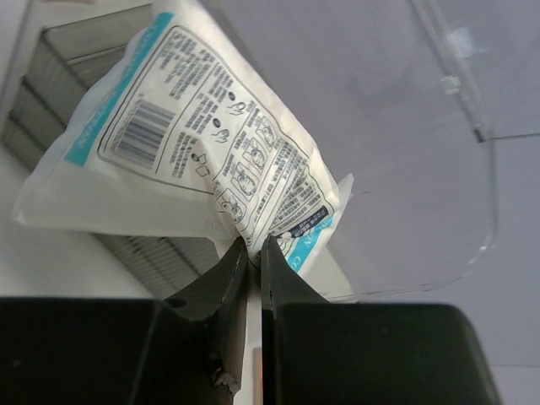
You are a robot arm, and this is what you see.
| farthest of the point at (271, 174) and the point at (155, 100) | the point at (271, 174) |
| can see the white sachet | yes |
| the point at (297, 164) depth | 13.3 centimetres |
